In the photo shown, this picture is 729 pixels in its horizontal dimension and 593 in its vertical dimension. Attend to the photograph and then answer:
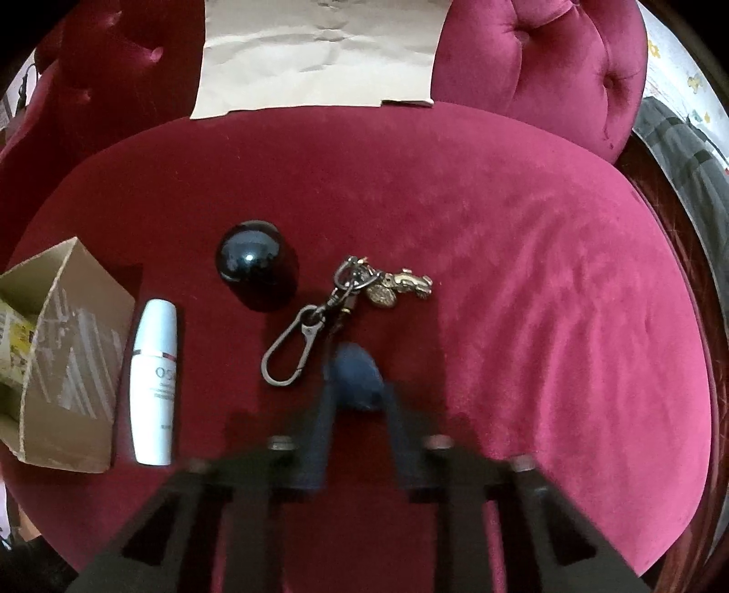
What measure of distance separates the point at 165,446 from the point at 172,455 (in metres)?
0.013

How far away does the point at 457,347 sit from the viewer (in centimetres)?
13.8

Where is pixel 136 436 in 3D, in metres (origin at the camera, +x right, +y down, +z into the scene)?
(-0.109, 0.059, 0.095)

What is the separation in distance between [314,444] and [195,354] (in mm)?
93

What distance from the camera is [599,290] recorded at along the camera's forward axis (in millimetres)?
159

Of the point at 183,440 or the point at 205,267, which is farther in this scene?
the point at 205,267

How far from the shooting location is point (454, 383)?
0.131 metres

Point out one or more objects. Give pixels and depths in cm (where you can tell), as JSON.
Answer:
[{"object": "white tube", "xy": [152, 378], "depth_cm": 10.7}, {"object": "box", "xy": [68, 365]}, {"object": "tufted backrest", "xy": [538, 59]}, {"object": "keyring", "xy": [318, 319]}, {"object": "dark round-topped bottle", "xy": [255, 269], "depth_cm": 11.8}]

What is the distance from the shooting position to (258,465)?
0.230 ft

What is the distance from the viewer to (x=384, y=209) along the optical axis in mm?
175

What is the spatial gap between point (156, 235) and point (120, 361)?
3.91 inches

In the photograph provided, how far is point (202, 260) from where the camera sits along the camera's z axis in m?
0.157

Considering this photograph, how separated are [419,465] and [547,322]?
129 millimetres

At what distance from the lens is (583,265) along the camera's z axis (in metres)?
0.167

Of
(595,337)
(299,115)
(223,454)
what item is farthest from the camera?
(299,115)

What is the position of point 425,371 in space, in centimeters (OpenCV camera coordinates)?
(3.2, 2.8, 13.3)

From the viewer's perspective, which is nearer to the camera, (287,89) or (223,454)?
(223,454)

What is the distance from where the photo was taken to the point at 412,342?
13.9 centimetres
